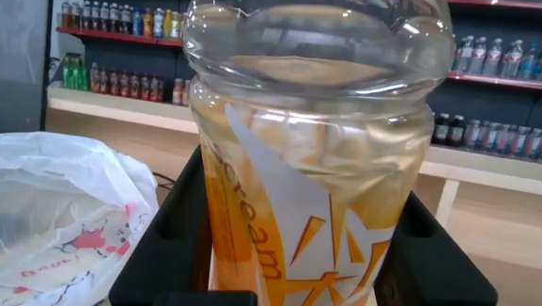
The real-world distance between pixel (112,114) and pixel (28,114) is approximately 0.157m.
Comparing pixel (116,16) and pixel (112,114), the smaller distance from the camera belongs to pixel (112,114).
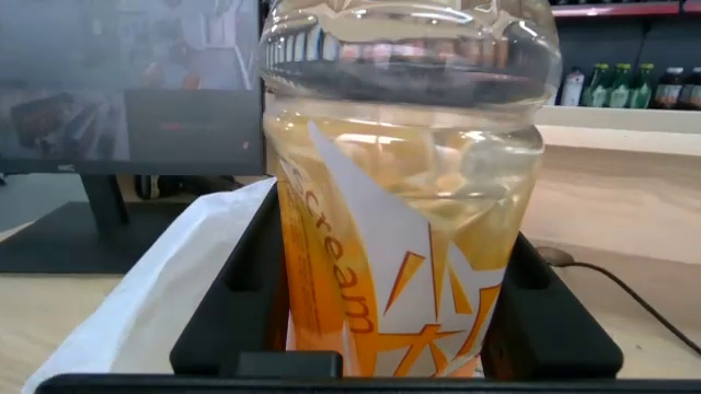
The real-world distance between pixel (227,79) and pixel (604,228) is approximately 0.498m.
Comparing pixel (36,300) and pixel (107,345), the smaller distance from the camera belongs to pixel (107,345).
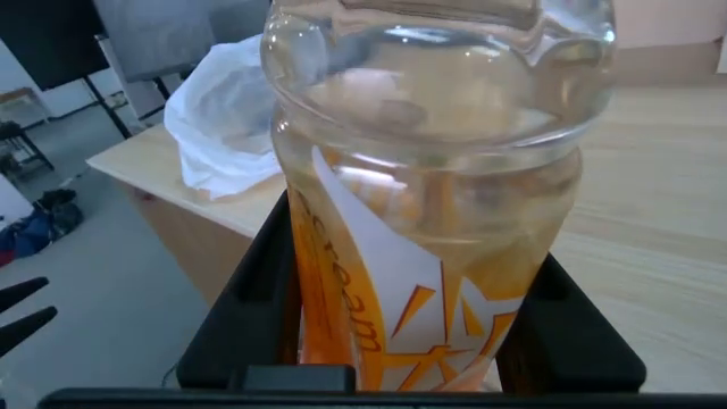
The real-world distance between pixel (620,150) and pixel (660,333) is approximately 0.197m.
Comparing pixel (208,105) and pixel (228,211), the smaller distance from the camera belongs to pixel (228,211).
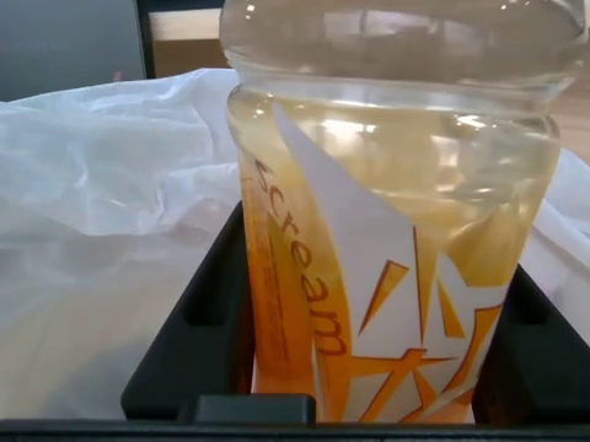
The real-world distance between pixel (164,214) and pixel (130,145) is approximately 0.023m.
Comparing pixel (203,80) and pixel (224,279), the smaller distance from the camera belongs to pixel (224,279).
